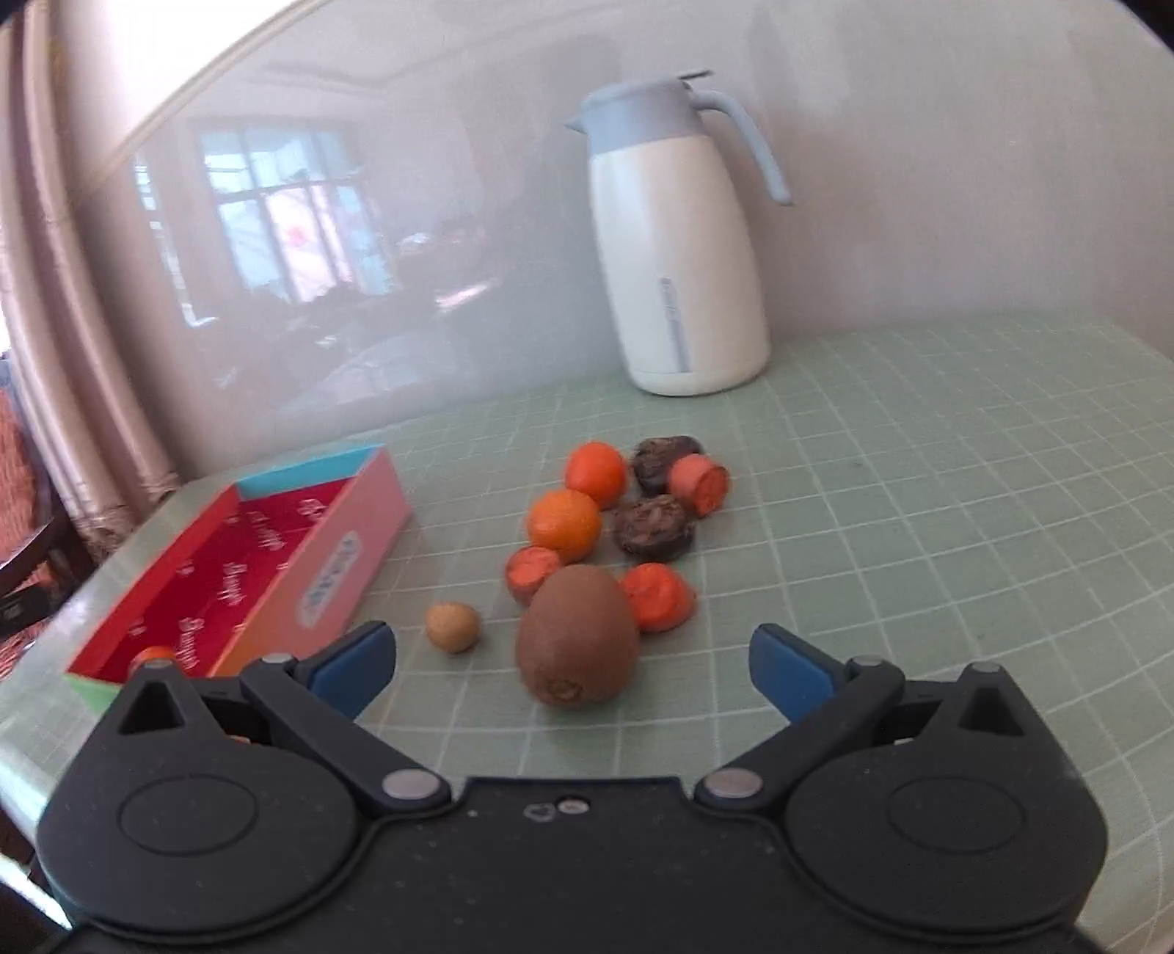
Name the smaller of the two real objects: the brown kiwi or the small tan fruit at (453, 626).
the small tan fruit
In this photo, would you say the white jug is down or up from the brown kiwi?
up
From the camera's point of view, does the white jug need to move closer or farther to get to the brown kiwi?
closer
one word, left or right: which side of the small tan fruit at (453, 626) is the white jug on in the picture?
right
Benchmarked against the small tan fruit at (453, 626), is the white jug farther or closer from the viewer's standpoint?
farther
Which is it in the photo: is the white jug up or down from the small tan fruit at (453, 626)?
up
